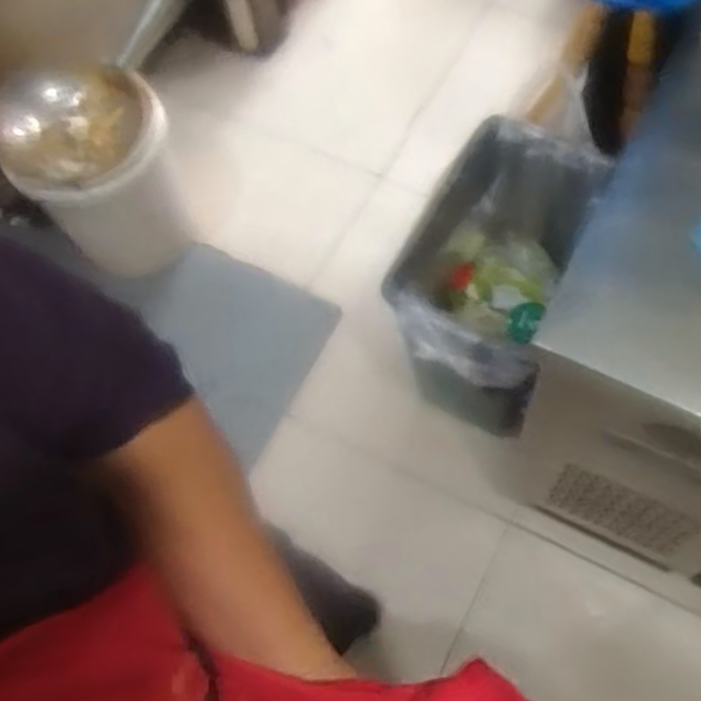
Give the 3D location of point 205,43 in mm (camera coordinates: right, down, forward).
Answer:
(-353, -755, 1940)

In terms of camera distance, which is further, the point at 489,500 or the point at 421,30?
the point at 421,30

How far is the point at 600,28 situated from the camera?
1278 millimetres

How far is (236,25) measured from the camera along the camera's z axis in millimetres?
1896

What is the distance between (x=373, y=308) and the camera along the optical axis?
1.59m

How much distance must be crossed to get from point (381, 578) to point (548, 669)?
1.102 feet

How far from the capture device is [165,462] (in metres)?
0.44

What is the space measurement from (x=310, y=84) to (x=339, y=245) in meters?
0.55

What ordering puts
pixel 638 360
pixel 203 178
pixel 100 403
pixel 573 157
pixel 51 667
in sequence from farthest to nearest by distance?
1. pixel 203 178
2. pixel 573 157
3. pixel 638 360
4. pixel 100 403
5. pixel 51 667

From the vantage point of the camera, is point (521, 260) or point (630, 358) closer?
point (630, 358)

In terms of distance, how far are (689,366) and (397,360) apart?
84.4 centimetres

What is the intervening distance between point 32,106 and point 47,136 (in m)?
0.06

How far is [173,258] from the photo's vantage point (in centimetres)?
163.2

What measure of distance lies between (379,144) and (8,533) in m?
1.67

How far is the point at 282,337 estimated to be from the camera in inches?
57.94

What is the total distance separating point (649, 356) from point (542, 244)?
2.001 feet

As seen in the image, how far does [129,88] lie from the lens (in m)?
1.46

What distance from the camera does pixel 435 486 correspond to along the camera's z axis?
1.45 meters

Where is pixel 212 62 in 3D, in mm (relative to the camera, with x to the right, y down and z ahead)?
(-335, -709, 1937)

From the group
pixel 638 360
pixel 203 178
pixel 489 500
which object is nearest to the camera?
pixel 638 360

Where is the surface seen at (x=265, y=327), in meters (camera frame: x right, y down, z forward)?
(-0.158, -0.043, 1.471)

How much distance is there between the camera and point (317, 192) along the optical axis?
5.342 ft

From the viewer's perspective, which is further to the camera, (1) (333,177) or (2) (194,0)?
(2) (194,0)
